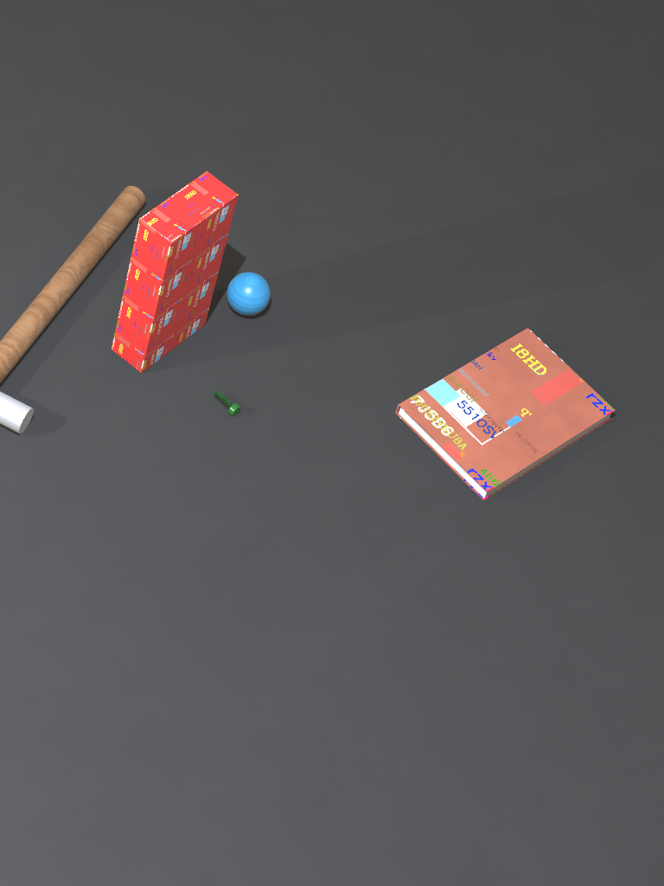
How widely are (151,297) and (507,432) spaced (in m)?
0.38

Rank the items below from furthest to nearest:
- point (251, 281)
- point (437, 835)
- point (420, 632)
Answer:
point (251, 281) → point (420, 632) → point (437, 835)

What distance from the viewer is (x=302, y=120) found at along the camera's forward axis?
98.40 inches

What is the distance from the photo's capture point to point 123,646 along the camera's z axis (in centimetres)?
203.9

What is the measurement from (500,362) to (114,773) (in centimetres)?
61.9

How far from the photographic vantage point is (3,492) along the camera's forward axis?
2114mm

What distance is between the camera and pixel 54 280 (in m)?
2.25

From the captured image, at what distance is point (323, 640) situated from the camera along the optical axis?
208.8 centimetres

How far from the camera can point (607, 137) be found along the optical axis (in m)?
2.59

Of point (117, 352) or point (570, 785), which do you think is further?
point (117, 352)

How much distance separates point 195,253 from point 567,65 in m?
0.68

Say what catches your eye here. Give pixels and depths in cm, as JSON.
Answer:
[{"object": "book", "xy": [505, 413], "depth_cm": 228.3}, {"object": "box", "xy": [173, 271], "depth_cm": 213.9}]

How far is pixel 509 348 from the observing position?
2.34 metres

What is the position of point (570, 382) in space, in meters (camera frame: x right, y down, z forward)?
(0.237, -0.060, 2.327)

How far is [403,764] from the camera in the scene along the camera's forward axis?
2025 mm

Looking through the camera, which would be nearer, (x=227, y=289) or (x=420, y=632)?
(x=420, y=632)

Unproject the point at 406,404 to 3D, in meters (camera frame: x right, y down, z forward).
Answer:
(0.072, -0.037, 2.263)

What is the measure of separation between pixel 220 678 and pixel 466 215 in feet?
2.16
